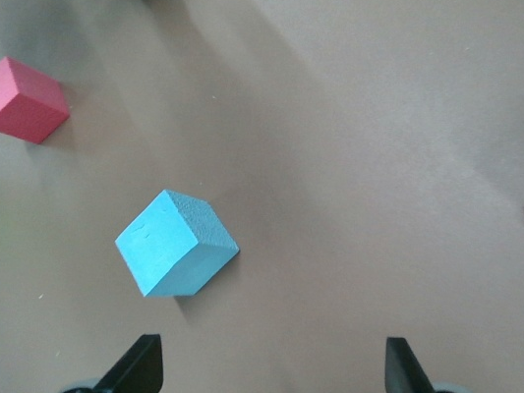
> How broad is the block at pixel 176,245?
9.0 centimetres
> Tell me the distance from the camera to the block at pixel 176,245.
28.7 centimetres
